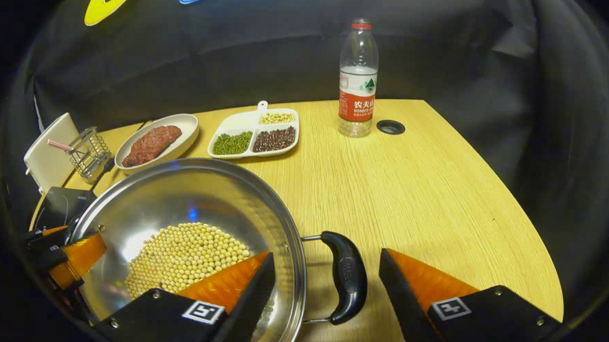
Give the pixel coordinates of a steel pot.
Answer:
(184, 194)

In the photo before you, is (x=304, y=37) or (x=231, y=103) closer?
(x=304, y=37)

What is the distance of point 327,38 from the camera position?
394mm

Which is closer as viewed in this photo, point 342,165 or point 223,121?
point 342,165

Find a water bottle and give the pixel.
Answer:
(357, 81)

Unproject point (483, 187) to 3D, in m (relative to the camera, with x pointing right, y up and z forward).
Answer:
(0.263, -0.030, 0.247)

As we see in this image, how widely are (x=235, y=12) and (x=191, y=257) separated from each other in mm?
517

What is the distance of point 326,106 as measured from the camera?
1.584 feet

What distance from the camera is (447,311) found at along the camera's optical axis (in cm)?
5.7

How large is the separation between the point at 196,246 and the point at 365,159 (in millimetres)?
266

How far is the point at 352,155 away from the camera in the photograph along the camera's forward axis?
336mm

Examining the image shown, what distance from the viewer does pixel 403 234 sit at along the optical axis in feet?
0.713

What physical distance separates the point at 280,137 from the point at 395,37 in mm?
360

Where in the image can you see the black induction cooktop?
(62,205)

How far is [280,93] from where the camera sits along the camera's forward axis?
494 mm

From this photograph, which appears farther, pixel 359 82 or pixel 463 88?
pixel 463 88

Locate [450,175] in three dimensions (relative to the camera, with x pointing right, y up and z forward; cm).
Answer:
(21.6, -0.9, 27.7)

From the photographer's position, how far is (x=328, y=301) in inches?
6.72

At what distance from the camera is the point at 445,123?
394 millimetres

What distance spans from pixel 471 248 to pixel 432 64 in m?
0.465
